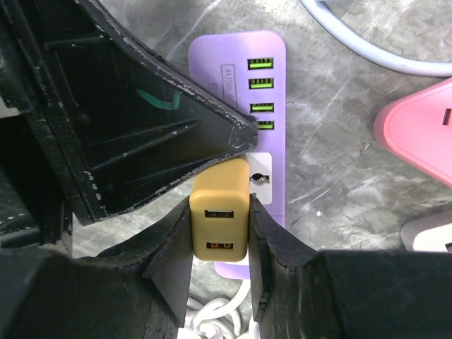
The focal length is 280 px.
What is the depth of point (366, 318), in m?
0.029
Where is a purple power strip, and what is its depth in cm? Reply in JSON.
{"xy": [219, 56], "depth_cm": 13.6}
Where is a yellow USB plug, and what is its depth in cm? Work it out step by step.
Position in the image: (220, 192)
Endpoints: (191, 210), (248, 210)
Apparent size = 248 - 191 = 57 px
True size ≈ 2.5 cm
Depth = focal length × true size / apparent size = 280 × 2.5 / 57 = 12.3 cm
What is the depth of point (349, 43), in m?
0.147
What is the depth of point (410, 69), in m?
0.147
